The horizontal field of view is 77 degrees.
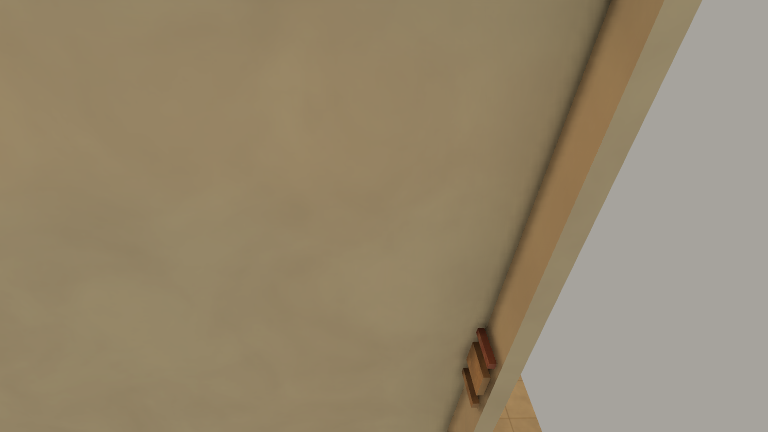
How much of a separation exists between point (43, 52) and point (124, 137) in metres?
0.182

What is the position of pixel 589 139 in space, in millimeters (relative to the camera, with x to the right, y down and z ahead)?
(381, -142, 893)

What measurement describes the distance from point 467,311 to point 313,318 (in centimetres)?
41.3

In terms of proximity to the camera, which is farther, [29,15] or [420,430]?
[420,430]

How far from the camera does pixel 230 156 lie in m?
0.956

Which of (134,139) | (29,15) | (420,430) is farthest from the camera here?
(420,430)

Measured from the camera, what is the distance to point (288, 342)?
1306 millimetres

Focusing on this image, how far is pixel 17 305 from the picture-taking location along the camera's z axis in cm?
113.4

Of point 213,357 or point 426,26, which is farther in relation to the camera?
point 213,357

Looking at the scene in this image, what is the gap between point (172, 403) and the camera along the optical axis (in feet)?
4.651

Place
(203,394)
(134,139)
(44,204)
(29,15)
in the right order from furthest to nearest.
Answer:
(203,394) → (44,204) → (134,139) → (29,15)

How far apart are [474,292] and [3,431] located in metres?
1.437

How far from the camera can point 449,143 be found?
98.7 cm

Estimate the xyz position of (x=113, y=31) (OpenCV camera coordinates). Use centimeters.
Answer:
(-44.9, -30.6, 79.8)

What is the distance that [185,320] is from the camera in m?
1.218

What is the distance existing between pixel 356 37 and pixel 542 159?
0.473m

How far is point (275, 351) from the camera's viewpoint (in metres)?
1.323

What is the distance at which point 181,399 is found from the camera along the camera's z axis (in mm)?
1410

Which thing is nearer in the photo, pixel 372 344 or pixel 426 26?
pixel 426 26

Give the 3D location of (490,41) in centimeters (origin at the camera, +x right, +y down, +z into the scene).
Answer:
(19.3, -31.5, 86.9)

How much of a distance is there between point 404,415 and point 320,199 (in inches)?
35.39

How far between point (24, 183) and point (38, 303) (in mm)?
347

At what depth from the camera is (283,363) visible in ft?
4.453
